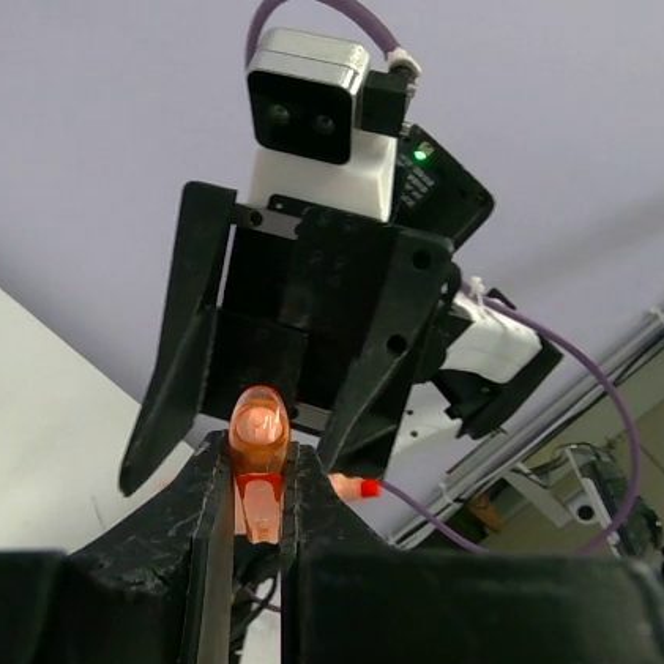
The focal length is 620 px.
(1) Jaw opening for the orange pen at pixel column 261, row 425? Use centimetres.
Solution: about 1.0 cm
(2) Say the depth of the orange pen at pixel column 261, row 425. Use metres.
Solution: about 0.123 m
